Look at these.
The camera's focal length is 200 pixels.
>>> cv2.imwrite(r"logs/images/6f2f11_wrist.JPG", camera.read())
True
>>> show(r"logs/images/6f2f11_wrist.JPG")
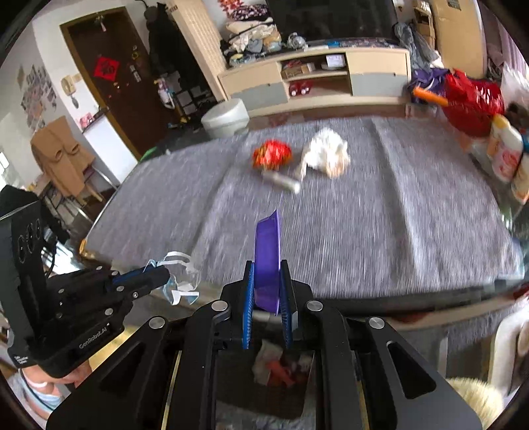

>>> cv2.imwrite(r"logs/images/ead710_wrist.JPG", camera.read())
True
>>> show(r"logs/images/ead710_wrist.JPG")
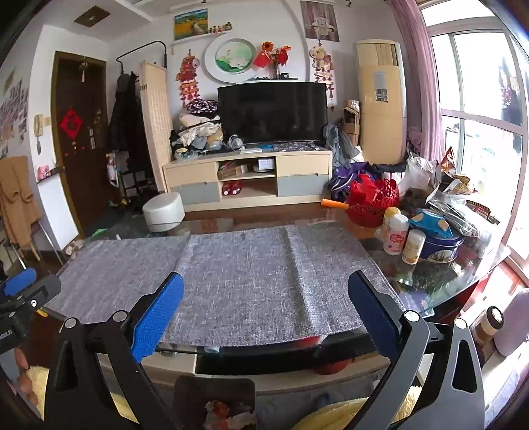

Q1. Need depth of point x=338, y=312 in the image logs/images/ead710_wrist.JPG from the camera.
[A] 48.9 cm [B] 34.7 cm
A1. [B]

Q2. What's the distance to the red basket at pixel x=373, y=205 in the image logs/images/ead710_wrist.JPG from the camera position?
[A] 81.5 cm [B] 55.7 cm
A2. [B]

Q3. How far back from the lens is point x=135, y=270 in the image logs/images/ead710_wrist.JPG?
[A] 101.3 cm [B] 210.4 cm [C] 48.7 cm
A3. [C]

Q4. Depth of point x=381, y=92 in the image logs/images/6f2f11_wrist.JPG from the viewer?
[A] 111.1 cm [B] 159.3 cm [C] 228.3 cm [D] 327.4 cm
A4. [A]

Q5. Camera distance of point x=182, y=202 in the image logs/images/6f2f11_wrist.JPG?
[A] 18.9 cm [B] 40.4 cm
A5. [B]

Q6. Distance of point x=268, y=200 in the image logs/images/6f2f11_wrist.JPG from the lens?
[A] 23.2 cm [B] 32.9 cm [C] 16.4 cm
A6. [B]

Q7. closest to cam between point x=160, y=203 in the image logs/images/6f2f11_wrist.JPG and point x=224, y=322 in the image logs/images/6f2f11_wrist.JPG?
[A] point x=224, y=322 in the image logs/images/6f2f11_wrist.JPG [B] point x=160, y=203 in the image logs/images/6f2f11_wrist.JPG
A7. [A]

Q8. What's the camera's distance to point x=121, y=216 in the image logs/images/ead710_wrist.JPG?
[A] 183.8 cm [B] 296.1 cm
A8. [A]

